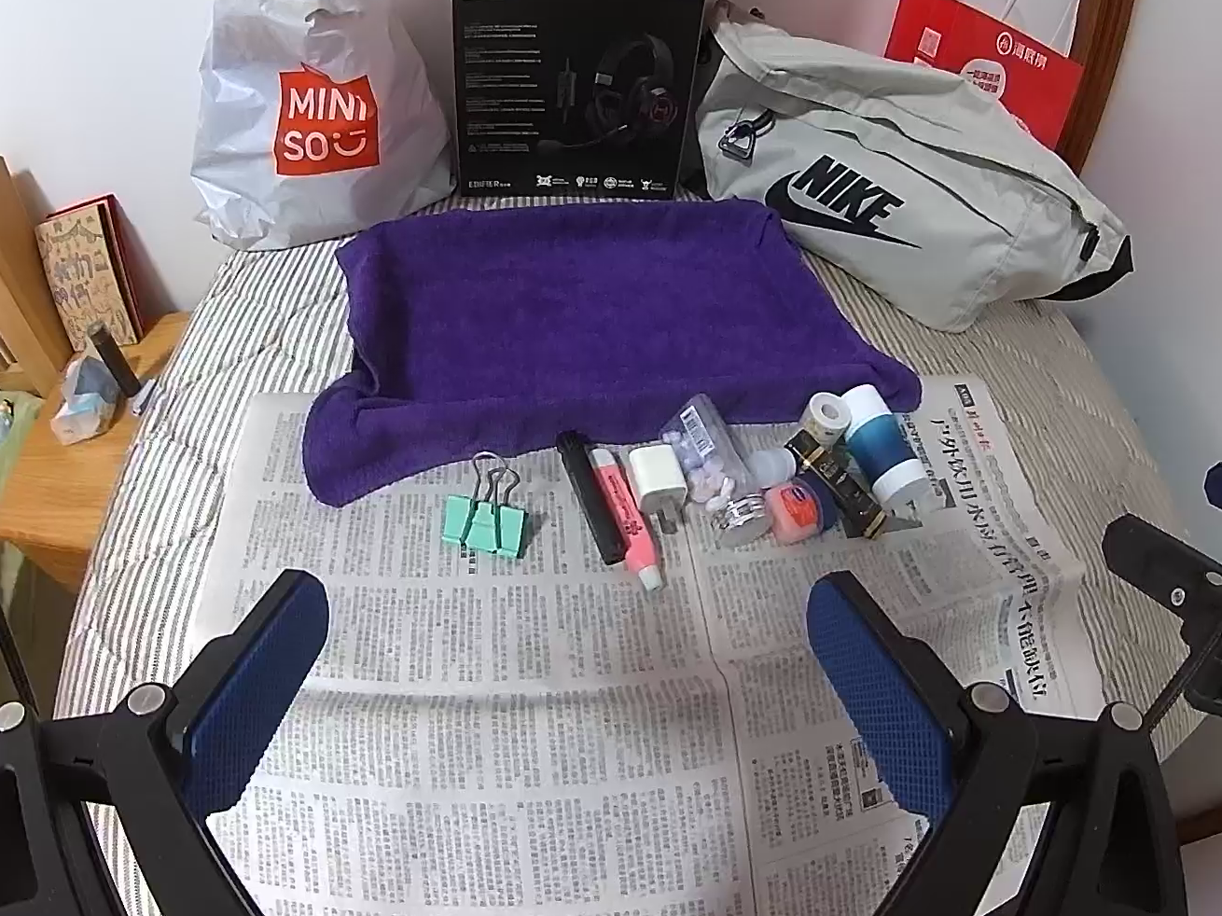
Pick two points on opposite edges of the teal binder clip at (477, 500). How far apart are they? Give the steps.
True size ≈ 3.7 cm
Endpoints: (450, 496), (519, 508)
Size in the image = √((519 - 450)² + (508 - 496)²) = 70 px
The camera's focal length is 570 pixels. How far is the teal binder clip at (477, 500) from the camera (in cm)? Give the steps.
Depth = focal length · true size / size in the image = 570 · 3.7 / 70 = 30.1 cm
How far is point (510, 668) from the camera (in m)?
0.247
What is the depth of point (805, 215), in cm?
45.4
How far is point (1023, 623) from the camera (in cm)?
25.1
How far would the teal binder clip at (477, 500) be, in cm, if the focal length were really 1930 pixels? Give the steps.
Depth = focal length · true size / size in the image = 1930 · 3.7 / 70 = 102.0 cm
